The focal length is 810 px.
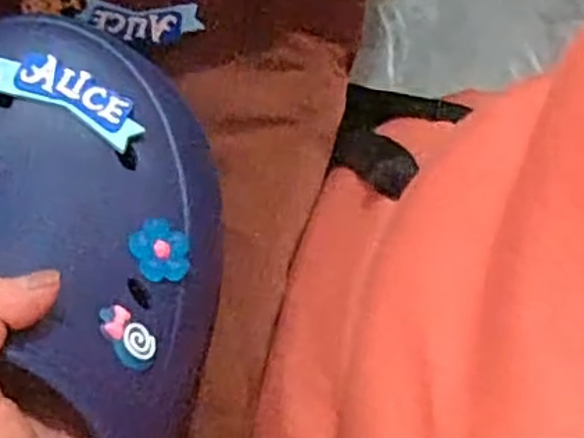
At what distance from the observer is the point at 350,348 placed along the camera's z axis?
33.5 cm

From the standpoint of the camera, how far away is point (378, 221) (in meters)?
0.36

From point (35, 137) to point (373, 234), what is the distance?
150mm

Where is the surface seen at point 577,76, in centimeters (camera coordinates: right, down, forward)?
(8.9, -4.4, 26.5)

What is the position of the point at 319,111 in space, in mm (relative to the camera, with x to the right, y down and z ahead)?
(13, -52, 400)

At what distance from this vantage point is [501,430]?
0.22 m

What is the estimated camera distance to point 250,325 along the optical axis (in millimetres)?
368

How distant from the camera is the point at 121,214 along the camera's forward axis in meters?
0.31

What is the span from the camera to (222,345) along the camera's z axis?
1.175ft

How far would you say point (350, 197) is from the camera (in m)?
0.40

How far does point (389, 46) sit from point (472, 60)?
12.2cm

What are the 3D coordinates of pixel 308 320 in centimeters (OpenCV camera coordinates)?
(0.7, 4.7, 37.0)

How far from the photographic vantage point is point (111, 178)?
0.32 metres

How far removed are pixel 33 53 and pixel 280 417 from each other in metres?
0.19

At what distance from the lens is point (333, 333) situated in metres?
0.35
